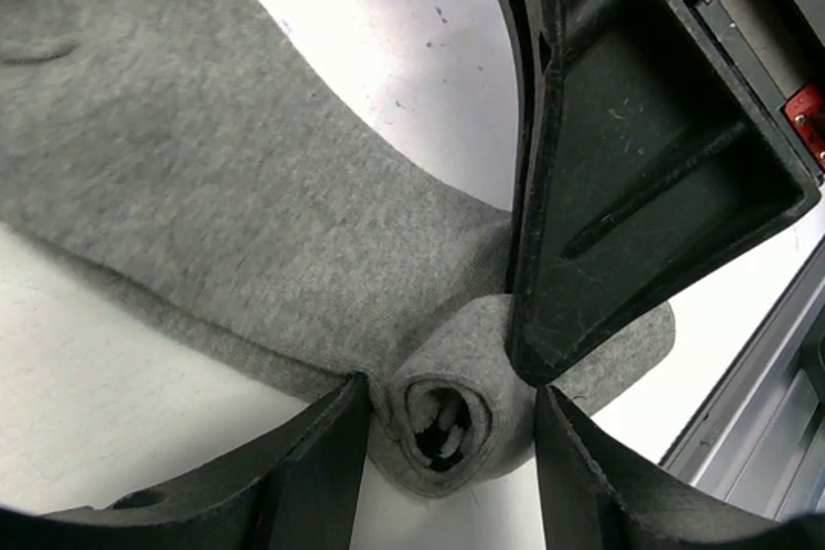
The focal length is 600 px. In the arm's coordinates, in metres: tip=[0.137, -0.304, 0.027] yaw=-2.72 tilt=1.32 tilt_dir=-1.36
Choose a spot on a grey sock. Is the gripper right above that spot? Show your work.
Grey sock: at (168, 145)
Where the gripper would land: (449, 394)
Gap right in the picture ~ -0.071 m
Gap up in the picture ~ 0.053 m
Picture right, in the arm's axes = (cos(yaw), sin(yaw)) = (cos(-2.72), sin(-2.72)) = (-0.912, -0.409)
Picture up, in the arm's axes = (-sin(yaw), cos(yaw)) = (0.409, -0.912)
Move = gap right * picture right + gap up * picture up = -0.071 * (-0.912, -0.409) + 0.053 * (0.409, -0.912) = (0.086, -0.019) m
New position = tip + move = (0.137, -0.304) + (0.086, -0.019) = (0.223, -0.323) m
Distance to move = sqrt(0.086**2 + (-0.019)**2) = 0.088 m
Lined up (within 0.02 m)? 0.088 >= 0.02, so no
